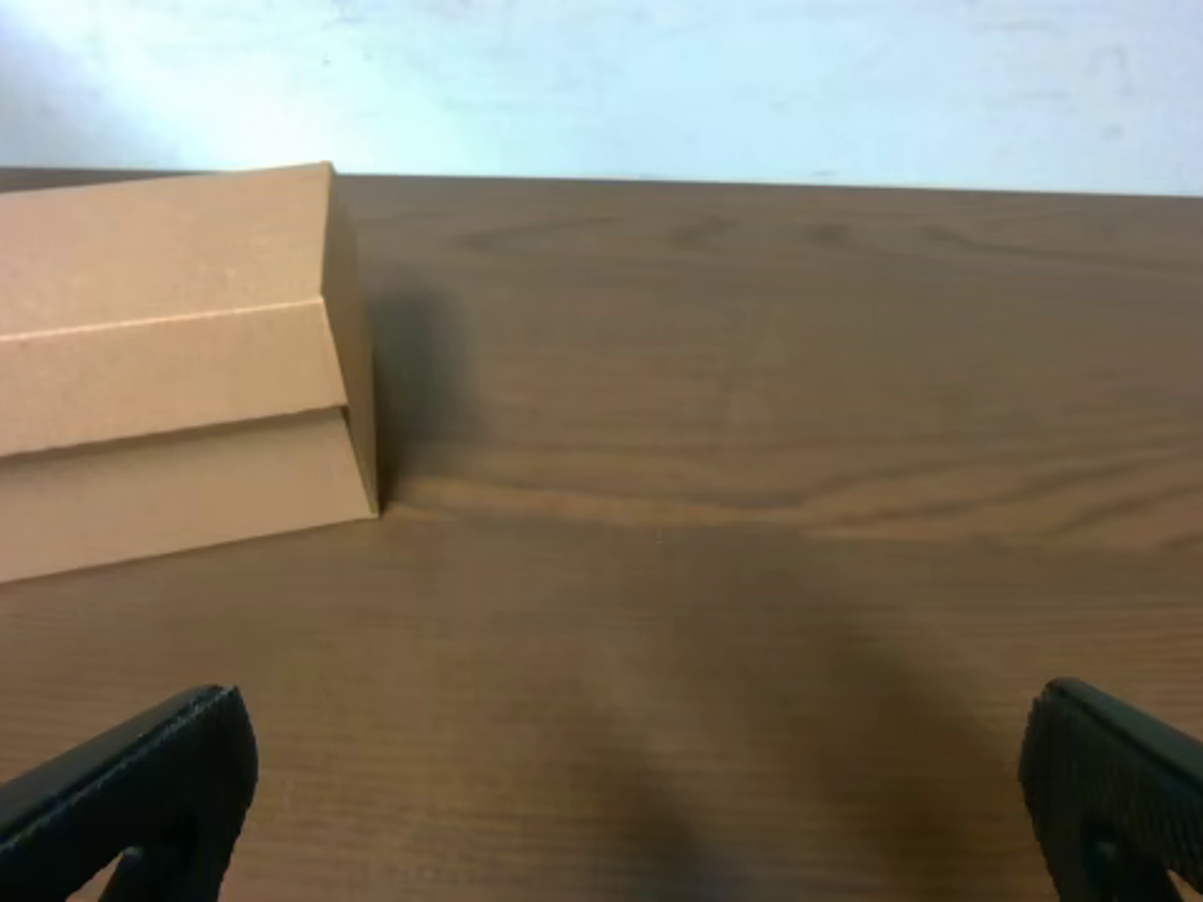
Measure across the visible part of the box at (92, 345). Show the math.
True size ~ 15.3 cm
Endpoints: (79, 188), (111, 560)
Apparent size = sqrt((111 - 79)**2 + (560 - 188)**2) = 373 px
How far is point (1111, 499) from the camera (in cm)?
34.1
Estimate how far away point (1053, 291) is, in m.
0.475
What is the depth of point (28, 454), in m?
0.273
